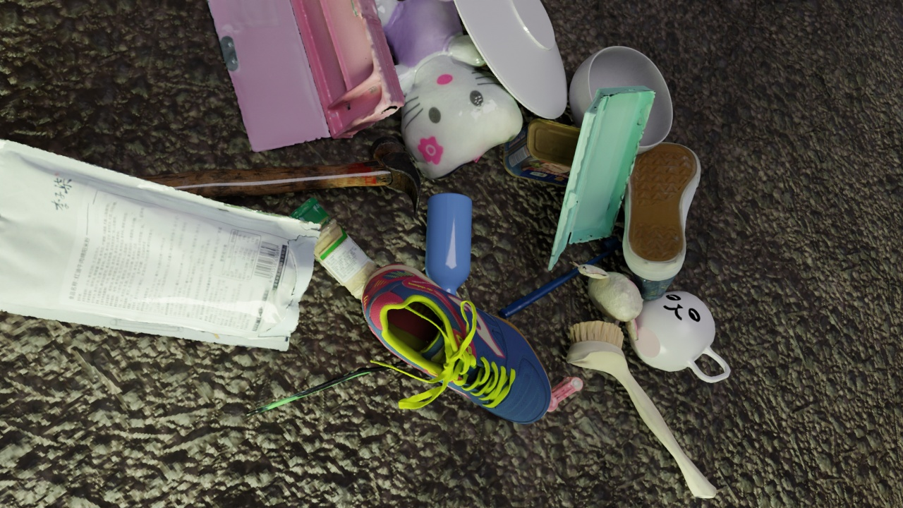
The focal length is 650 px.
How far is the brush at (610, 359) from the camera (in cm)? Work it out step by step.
Opposite edges: (569, 334), (717, 491)
True span parallel to the image plane ~ 24.7 cm
Span in pixels = sqrt((717 - 569)**2 + (491 - 334)**2) = 216 px
Distance from the camera = focal length * true span / span in pixels = 650 * 24.7 / 216 = 74.3 cm
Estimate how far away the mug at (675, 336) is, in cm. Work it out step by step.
Opposite edges: (644, 303), (729, 375)
True span parallel to the image plane ~ 12.7 cm
Span in pixels = sqrt((729 - 644)**2 + (375 - 303)**2) = 111 px
Distance from the camera = focal length * true span / span in pixels = 650 * 12.7 / 111 = 74.4 cm
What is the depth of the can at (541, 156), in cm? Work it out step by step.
Opposite edges: (505, 143), (572, 160)
True span parallel to the image plane ~ 8.1 cm
Span in pixels = sqrt((572 - 505)**2 + (160 - 143)**2) = 69 px
Distance from the camera = focal length * true span / span in pixels = 650 * 8.1 / 69 = 76.3 cm
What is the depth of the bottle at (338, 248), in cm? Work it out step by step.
Opposite edges: (296, 208), (366, 284)
True span parallel to the image plane ~ 10.2 cm
Span in pixels = sqrt((366 - 296)**2 + (284 - 208)**2) = 103 px
Distance from the camera = focal length * true span / span in pixels = 650 * 10.2 / 103 = 64.4 cm
